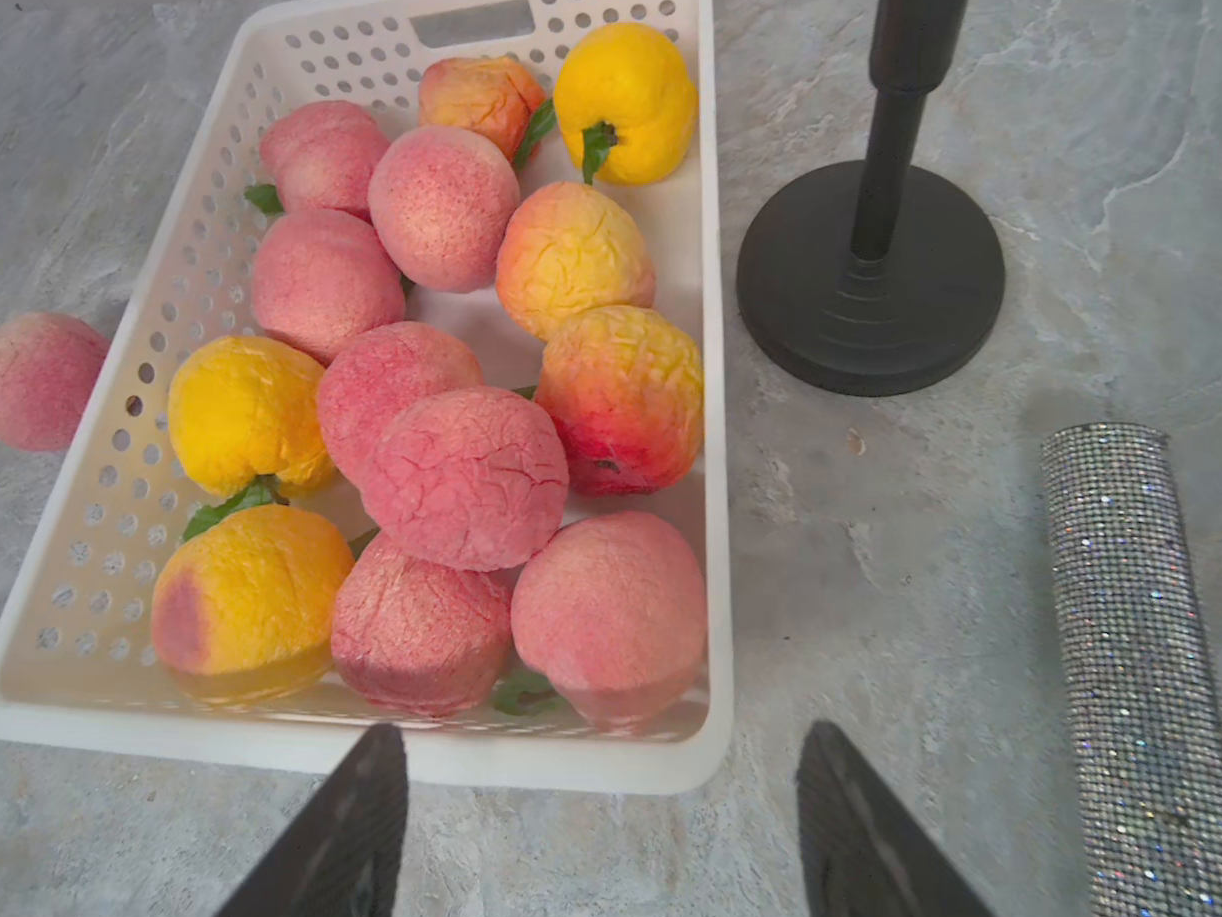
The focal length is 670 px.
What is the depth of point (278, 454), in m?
0.28
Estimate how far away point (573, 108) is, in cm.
32.9
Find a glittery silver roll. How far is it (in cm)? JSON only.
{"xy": [1141, 666], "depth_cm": 20.1}
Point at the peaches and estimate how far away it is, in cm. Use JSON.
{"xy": [465, 473], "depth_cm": 20.6}
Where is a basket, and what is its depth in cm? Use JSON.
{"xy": [165, 313], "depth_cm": 30.9}
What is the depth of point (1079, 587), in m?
0.22
